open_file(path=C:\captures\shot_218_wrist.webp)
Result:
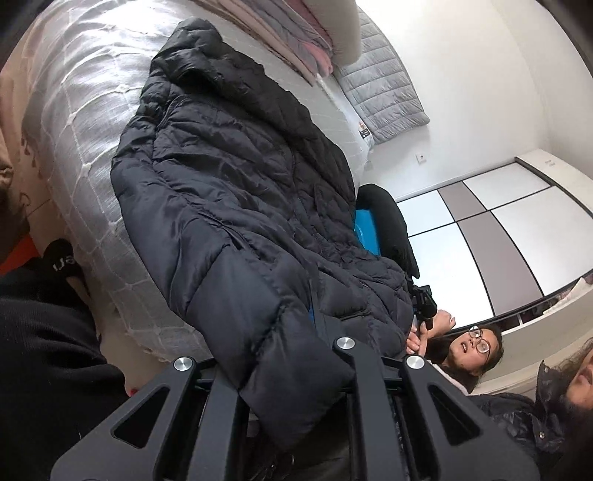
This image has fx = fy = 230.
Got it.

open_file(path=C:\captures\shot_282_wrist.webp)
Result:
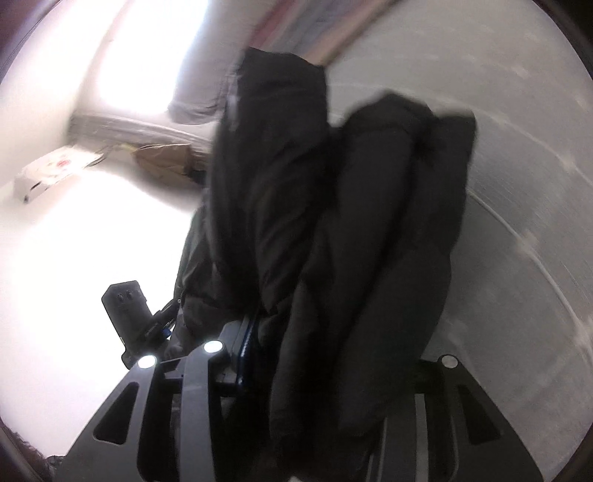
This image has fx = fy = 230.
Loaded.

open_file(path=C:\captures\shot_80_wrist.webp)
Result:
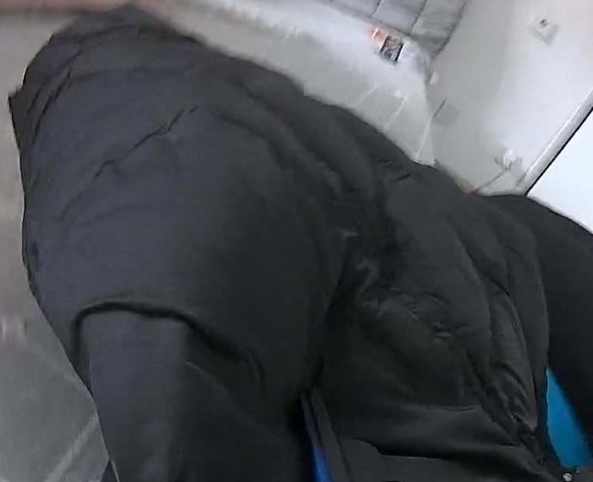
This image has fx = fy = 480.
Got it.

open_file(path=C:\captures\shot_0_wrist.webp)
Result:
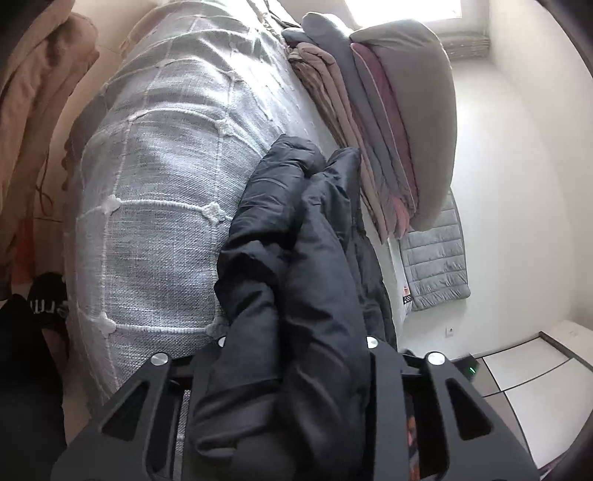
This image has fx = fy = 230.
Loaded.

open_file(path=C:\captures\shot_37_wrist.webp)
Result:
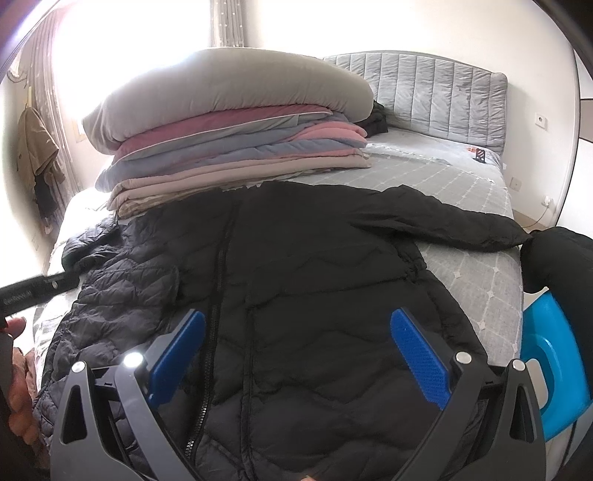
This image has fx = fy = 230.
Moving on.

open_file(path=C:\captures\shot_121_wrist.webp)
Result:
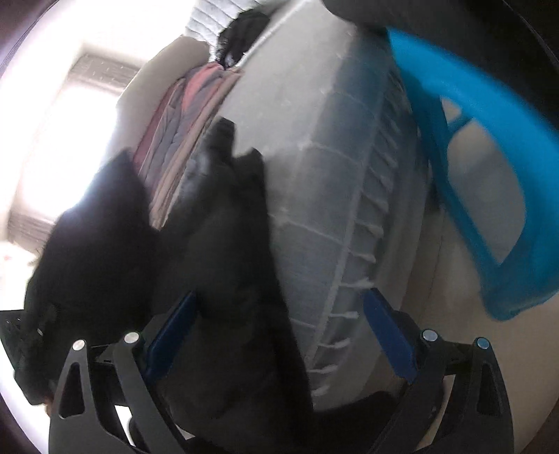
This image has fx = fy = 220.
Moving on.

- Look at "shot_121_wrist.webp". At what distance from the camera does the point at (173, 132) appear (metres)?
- 0.72 m.
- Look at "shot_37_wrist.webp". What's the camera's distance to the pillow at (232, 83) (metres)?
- 0.47 m.
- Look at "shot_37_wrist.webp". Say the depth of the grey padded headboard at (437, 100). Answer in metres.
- 1.10 m.
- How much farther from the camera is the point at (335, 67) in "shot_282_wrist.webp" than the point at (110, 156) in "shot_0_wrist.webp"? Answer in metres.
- 0.28 m.
